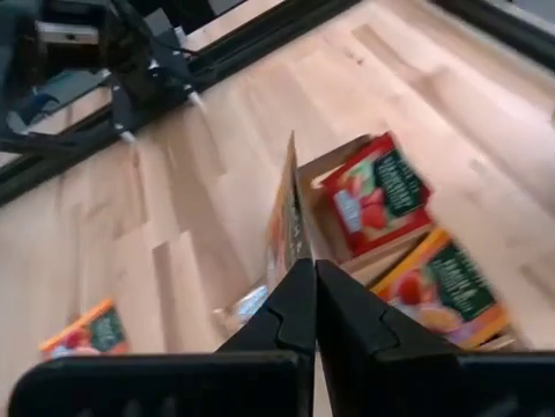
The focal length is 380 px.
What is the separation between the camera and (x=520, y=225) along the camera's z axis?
0.26 metres

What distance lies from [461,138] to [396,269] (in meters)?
0.15

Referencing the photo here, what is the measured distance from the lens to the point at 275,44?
1.678ft

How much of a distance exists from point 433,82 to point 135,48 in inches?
13.98

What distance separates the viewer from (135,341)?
32.9 cm

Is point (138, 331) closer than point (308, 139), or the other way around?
point (138, 331)

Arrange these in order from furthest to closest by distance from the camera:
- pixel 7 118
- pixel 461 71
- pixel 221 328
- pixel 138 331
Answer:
pixel 461 71, pixel 138 331, pixel 221 328, pixel 7 118

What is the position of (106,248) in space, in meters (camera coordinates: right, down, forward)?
(-0.187, 0.044, 0.411)

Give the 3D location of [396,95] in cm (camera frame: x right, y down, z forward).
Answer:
(12.1, -11.5, 38.0)

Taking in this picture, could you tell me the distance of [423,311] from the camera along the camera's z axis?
221 mm

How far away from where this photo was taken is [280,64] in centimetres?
48.9

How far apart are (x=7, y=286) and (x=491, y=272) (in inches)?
19.74

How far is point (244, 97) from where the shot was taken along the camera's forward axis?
477 mm

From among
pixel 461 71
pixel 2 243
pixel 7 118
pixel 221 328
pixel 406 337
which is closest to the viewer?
pixel 406 337

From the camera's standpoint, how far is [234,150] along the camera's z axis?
0.43 metres

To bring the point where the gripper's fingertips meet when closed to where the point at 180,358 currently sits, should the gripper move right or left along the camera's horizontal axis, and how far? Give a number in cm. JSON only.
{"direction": "left", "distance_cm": 2.1}

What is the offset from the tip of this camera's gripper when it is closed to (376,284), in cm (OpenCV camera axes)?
(5.4, 3.2, 13.9)

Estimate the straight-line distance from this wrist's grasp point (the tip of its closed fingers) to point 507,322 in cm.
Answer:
13.4

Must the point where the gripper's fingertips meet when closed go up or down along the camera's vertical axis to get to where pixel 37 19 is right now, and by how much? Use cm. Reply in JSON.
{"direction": "up", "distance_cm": 12.2}

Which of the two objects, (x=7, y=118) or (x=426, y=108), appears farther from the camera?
(x=426, y=108)

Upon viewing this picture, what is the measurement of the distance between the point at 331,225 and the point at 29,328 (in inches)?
13.01

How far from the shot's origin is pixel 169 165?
0.46 m

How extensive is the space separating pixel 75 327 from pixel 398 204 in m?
0.32

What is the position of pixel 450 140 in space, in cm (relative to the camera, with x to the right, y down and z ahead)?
(15.1, -5.9, 32.4)

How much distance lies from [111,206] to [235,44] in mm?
281

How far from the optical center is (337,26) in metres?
0.49

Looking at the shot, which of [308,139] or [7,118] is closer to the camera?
[7,118]
